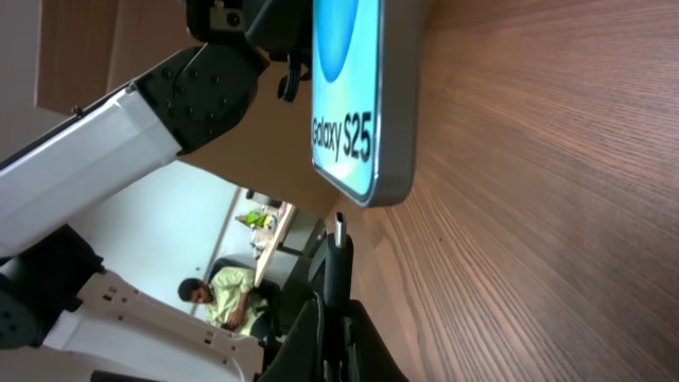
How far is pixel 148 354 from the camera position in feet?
1.07

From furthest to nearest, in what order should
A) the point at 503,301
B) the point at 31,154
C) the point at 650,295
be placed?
the point at 503,301 > the point at 31,154 > the point at 650,295

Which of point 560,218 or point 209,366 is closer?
point 560,218

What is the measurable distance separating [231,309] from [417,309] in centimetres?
216.5

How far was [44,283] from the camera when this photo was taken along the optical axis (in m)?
0.29

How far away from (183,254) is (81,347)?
222.5 centimetres

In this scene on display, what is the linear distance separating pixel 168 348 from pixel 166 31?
63.2 cm

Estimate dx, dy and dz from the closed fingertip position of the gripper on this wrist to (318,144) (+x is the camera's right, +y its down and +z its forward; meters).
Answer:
(-0.005, -0.048, 0.009)

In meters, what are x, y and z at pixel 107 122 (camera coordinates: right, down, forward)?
(-0.153, -0.045, 0.228)

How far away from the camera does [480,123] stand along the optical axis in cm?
42.1

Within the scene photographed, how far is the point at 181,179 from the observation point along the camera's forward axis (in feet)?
6.99

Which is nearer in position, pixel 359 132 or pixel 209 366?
pixel 359 132

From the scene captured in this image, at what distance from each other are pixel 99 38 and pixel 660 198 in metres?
0.90

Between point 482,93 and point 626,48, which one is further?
point 482,93

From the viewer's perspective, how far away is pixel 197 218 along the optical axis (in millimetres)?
2248

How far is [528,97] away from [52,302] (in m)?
0.49

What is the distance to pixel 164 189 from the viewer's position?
2.15 metres

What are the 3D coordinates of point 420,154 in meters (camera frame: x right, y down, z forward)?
(0.132, -0.055, 0.537)

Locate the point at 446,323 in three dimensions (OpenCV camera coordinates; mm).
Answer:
(115, 139, 358)

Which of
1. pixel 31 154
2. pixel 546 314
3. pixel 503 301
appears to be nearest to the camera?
pixel 31 154

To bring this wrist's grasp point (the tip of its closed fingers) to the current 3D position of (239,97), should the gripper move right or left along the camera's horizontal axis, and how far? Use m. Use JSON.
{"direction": "left", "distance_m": 0.064}

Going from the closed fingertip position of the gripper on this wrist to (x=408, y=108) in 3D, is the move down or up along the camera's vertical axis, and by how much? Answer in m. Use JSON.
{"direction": "up", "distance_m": 0.048}

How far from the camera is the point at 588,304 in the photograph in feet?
0.77

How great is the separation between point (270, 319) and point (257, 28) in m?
2.40

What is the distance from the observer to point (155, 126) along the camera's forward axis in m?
0.23

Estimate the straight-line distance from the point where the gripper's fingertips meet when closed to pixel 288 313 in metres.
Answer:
2.42

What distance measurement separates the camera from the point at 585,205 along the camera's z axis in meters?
0.26
